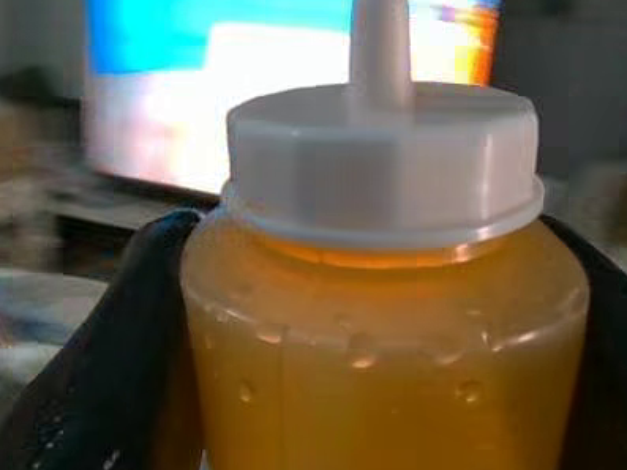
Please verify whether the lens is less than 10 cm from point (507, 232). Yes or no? Yes.
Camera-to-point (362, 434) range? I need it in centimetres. 6.1 cm.
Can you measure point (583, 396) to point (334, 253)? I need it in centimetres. 3.1 cm.
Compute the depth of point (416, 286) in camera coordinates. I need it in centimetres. 6.2 cm.
